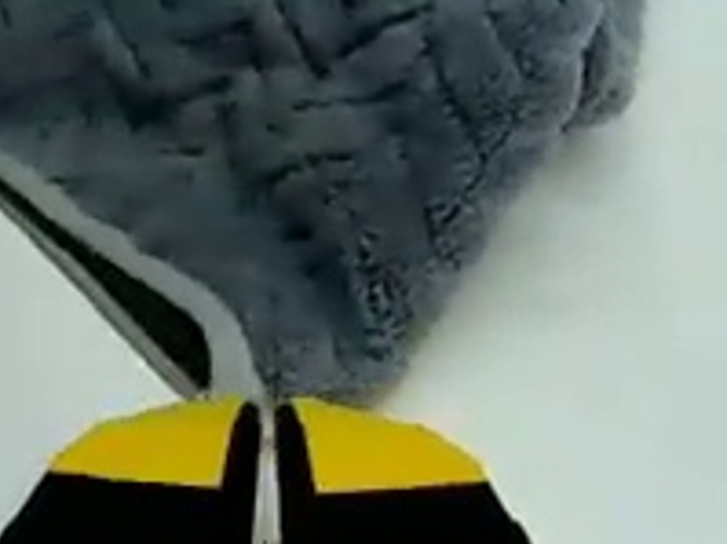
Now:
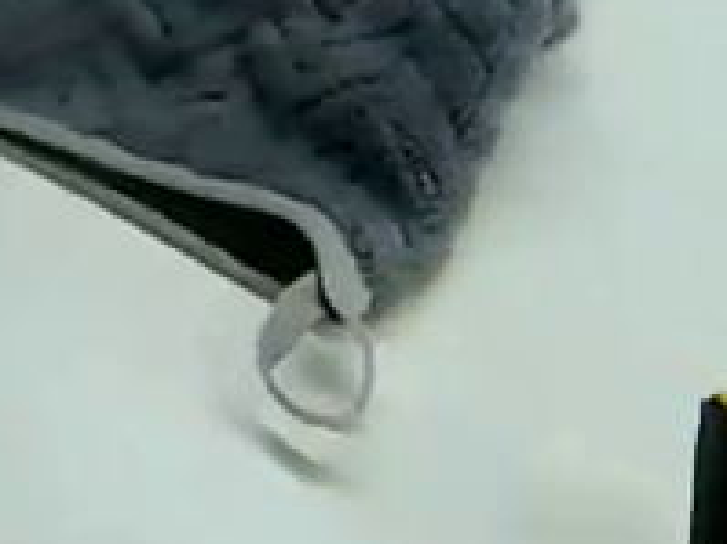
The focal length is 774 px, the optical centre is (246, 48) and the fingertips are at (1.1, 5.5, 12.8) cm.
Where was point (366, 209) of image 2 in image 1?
[301, 318]
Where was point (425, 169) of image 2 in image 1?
[380, 279]
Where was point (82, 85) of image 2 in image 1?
[68, 124]
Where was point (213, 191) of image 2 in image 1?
[141, 270]
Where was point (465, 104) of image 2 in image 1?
[444, 201]
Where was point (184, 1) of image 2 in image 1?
[166, 40]
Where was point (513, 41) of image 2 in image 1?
[518, 129]
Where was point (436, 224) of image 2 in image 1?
[379, 347]
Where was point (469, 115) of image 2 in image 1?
[448, 215]
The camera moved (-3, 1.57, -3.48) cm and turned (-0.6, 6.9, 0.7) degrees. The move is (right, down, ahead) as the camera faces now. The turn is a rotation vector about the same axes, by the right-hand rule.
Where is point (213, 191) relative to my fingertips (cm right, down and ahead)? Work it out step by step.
Same point in image 1: (141, 270)
Lens distortion: small
Corrected for the turn = (141, 270) rotated by (0.6, -6.9, -0.7) degrees = (47, 268)
Disparity in x = 47 - 213 = -166 px
Pixels from centre = 47 - 246 = -199 px
Depth = (focal length * move right - pixels from centre * move ahead) / disparity = (774 * (-3) - (-199) * (-3.48)) / (-166) = (-2322 - 692.52) / (-166) = -3014.52 / (-166) = 18.2 cm
Right of the camera = (x - centre x) * depth / focal length = (213 - 246) * 18.2 / 774 = -0.8 cm
Down from the camera = (y - centre y) * depth / focal length = (191 - 48) * 18.2 / 774 = 3.4 cm
From the fingertips = (right, down, depth) - fingertips = (-0.8, 3.4, 18.2) - (1.1, 5.5, 12.8) = (-1.9, -2.1, 5.4) cm
Between the fingers? no
